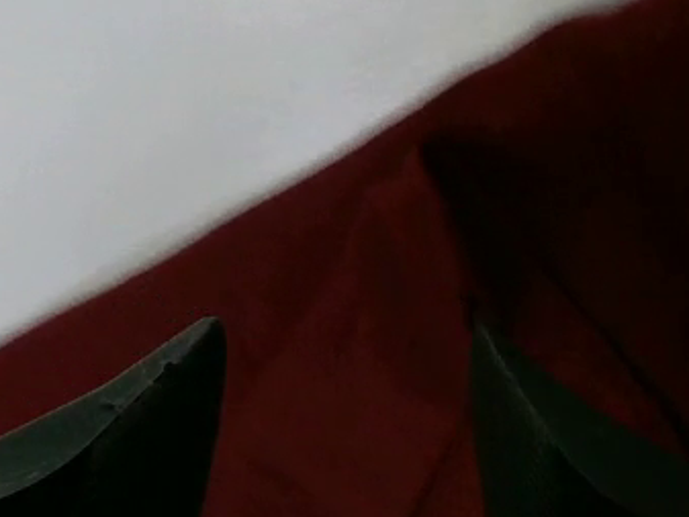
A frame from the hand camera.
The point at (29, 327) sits 26.8 centimetres from the camera.
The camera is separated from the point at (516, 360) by 12.1 centimetres.
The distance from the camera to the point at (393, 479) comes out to 20.9 centimetres.
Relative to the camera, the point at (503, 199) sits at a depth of 18.2 centimetres.
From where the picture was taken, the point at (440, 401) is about 19.9 centimetres away.
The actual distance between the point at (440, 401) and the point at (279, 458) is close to 5.3 centimetres.
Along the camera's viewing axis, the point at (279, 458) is 22.4 centimetres out.
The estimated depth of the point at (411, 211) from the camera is 18.8 centimetres.
